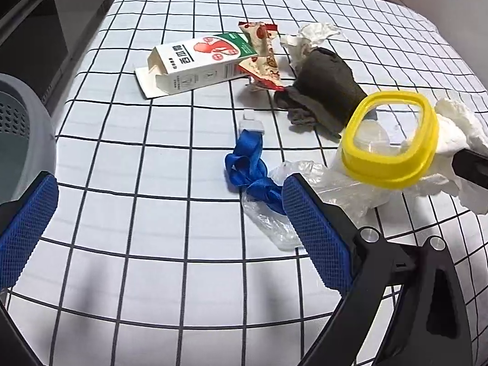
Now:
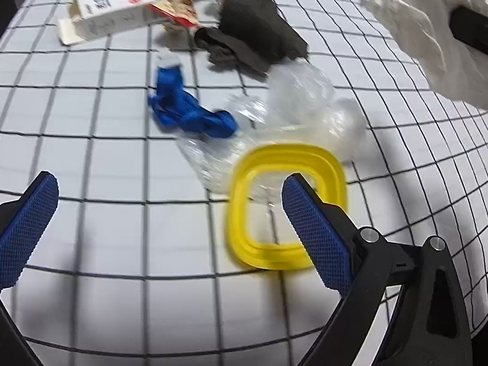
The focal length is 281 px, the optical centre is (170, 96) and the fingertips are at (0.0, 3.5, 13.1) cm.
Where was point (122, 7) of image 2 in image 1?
[207, 64]
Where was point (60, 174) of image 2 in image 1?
[154, 234]
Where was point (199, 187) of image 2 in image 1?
[275, 249]
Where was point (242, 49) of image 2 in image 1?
[319, 110]
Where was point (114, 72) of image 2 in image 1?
[201, 131]
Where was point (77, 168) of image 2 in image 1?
[172, 230]
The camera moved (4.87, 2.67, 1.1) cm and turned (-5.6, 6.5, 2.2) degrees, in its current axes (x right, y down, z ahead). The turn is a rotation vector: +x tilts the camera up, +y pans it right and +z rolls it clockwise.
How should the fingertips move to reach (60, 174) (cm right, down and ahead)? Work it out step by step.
In image 1: (154, 234)
Lens distortion: too large to triangulate
Estimated depth ≈ 17.1 cm
Right of the camera ≈ -7.3 cm
Down from the camera ≈ 5.2 cm
From the fingertips = (right, down, depth) - fingertips = (-7.3, 5.2, 17.1) - (0.0, 3.5, 13.1) = (-7.3, 1.7, 4.0) cm
Would closing now pinch that exact spot? no
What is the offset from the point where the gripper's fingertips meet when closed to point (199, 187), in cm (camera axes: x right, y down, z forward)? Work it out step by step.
In image 1: (275, 249)
Lens distortion: too large to triangulate
Estimated depth ≈ 17.0 cm
Right of the camera ≈ 1.8 cm
Down from the camera ≈ 5.8 cm
From the fingertips = (right, down, depth) - fingertips = (1.8, 5.8, 17.0) - (0.0, 3.5, 13.1) = (1.8, 2.3, 3.9) cm
Would closing now pinch that exact spot? no
